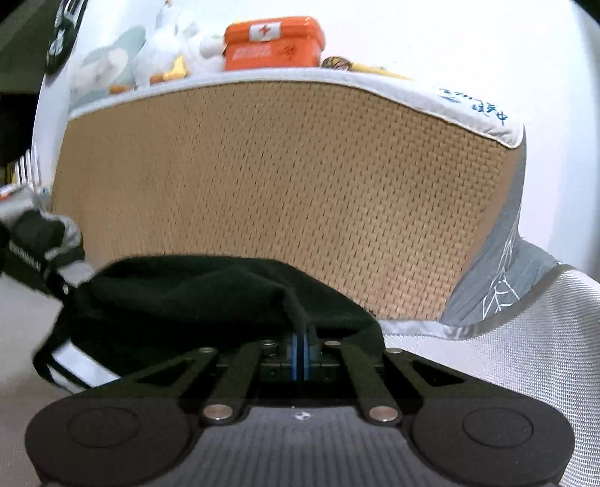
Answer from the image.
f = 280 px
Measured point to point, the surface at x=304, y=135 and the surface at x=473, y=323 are four hundred twenty-three millimetres apart.
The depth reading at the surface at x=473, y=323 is three hundred ninety-one millimetres.
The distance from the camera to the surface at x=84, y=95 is five hundred thirty millimetres.
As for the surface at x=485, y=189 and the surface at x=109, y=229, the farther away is the surface at x=109, y=229.
